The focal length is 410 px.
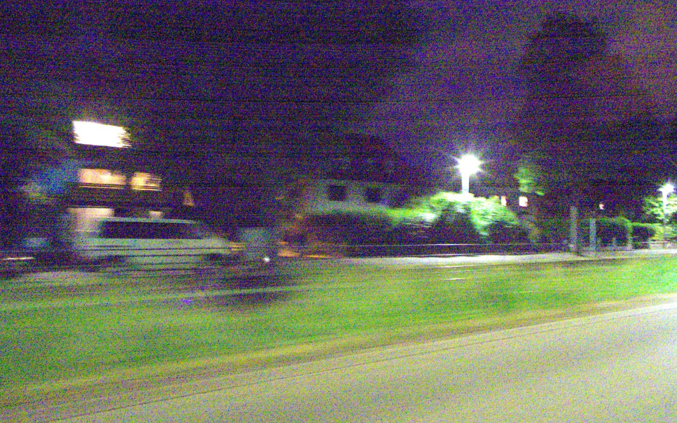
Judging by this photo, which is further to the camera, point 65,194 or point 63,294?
point 65,194

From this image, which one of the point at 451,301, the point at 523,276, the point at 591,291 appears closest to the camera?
the point at 451,301

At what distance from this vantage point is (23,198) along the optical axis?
56.5 ft

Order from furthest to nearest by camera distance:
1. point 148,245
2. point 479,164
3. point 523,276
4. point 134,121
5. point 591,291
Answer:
1. point 479,164
2. point 134,121
3. point 148,245
4. point 523,276
5. point 591,291

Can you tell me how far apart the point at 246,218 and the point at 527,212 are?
3824cm

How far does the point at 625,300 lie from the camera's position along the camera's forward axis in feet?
25.6

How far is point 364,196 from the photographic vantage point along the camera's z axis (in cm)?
3693

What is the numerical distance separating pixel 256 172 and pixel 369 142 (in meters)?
18.9

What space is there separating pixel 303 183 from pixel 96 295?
27001 millimetres

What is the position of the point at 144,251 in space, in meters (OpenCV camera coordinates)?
(-6.06, 1.19, 12.79)

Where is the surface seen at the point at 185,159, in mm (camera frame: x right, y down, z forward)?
(-7423, -2404, 19966)

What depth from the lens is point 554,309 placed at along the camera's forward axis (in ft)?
22.4

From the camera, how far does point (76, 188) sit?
2496 centimetres

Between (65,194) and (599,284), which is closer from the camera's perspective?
(599,284)

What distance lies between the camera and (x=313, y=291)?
5854mm

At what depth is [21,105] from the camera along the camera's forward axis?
2015 centimetres

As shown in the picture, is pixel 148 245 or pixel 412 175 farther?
pixel 412 175

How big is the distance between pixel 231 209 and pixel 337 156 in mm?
7088

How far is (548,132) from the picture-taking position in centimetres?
2543

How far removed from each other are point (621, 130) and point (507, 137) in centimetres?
586

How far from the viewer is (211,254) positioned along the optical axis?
13811 mm

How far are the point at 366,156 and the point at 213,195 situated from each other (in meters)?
19.6

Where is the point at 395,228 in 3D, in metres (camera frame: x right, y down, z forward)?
(3.61, 1.01, 25.81)
